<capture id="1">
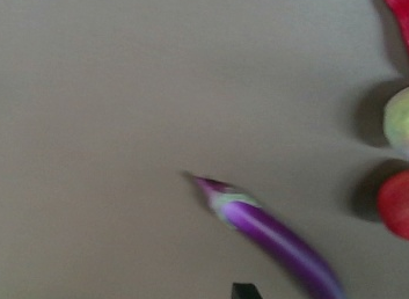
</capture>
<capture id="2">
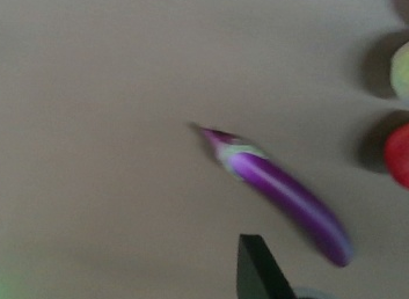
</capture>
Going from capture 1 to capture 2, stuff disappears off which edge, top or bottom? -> top
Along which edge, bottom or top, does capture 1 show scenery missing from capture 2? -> top
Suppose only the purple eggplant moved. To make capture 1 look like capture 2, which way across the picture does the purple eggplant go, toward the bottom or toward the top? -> toward the top
